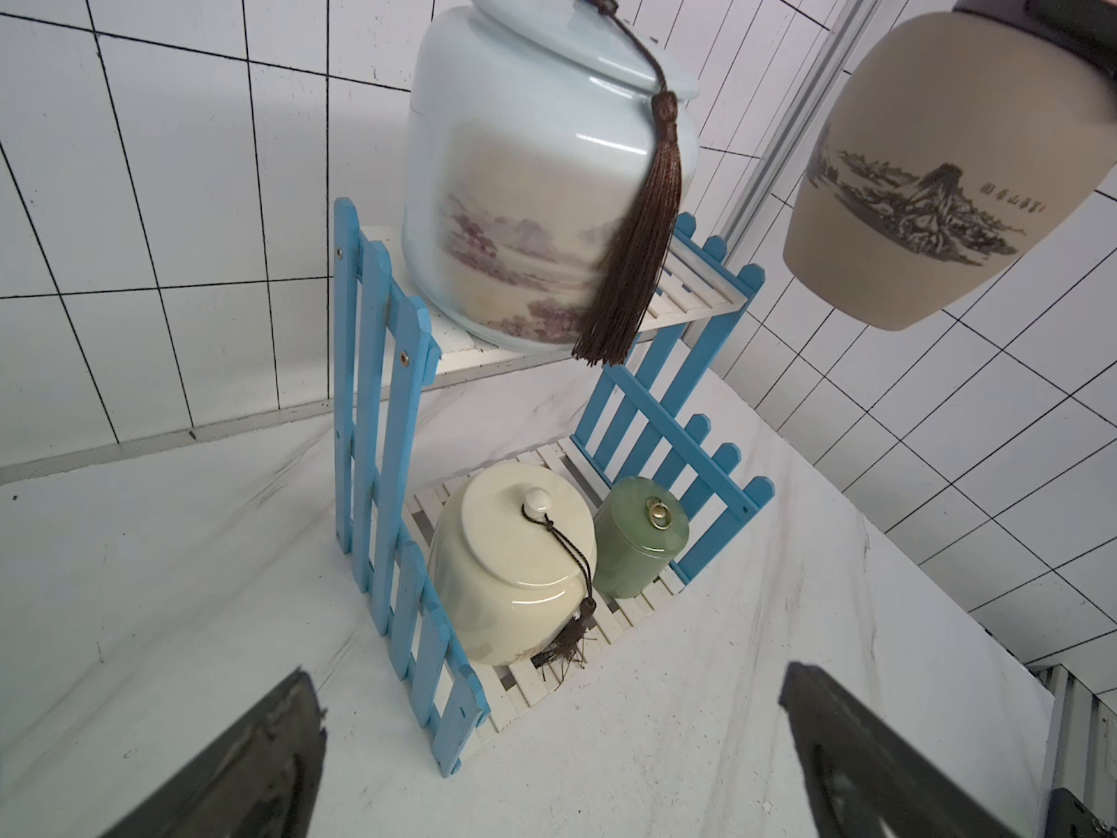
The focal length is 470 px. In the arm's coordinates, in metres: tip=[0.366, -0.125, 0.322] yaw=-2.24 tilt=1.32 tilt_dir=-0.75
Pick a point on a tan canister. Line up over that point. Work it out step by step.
Tan canister: pixel (923, 197)
Going straight down, the gripper lands: below the image
Offset right in the image ≈ 0.147 m
Offset up in the image ≈ 0.176 m
Image right, in the arm's axes = (cos(yaw), sin(yaw)) = (cos(-2.24), sin(-2.24)) = (-0.620, -0.784)
Image up, in the arm's axes = (-sin(yaw), cos(yaw)) = (0.784, -0.620)
Move = offset right × image right + offset up × image up = 0.147 × (-0.620, -0.784) + 0.176 × (0.784, -0.620) = (0.047, -0.224) m
Goal = tip + move = (0.366, -0.125) + (0.047, -0.224) = (0.413, -0.349) m
Distance to move = √(0.047² + (-0.224)²) = 0.229 m
Lined up already (within 0.02 m)? 0.229 ≥ 0.02, so no
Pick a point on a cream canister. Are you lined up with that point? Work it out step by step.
Cream canister: pixel (514, 567)
Going straight down, the gripper lands: below the image
Offset right in the image ≈ 0.037 m
Offset up in the image ≈ 0.131 m
Image right, in the arm's axes = (cos(yaw), sin(yaw)) = (cos(-2.24), sin(-2.24)) = (-0.620, -0.784)
Image up, in the arm's axes = (-sin(yaw), cos(yaw)) = (0.784, -0.620)
Move = offset right × image right + offset up × image up = 0.037 × (-0.620, -0.784) + 0.131 × (0.784, -0.620) = (0.080, -0.110) m
Goal = tip + move = (0.366, -0.125) + (0.080, -0.110) = (0.446, -0.235) m
Distance to move = √(0.080² + (-0.110)²) = 0.136 m
Lined up (within 0.02 m)? 0.136 ≥ 0.02, so no
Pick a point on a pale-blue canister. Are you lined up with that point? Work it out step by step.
Pale-blue canister: pixel (539, 183)
Going straight down, the gripper lands: below the image
Offset right in the image ≈ -0.016 m
Offset up in the image ≈ 0.135 m
Image right, in the arm's axes = (cos(yaw), sin(yaw)) = (cos(-2.24), sin(-2.24)) = (-0.620, -0.784)
Image up, in the arm's axes = (-sin(yaw), cos(yaw)) = (0.784, -0.620)
Move = offset right × image right + offset up × image up = -0.016 × (-0.620, -0.784) + 0.135 × (0.784, -0.620) = (0.116, -0.071) m
Goal = tip + move = (0.366, -0.125) + (0.116, -0.071) = (0.482, -0.196) m
Distance to move = √(0.116² + (-0.071)²) = 0.136 m
Lined up (within 0.02 m)? 0.136 ≥ 0.02, so no
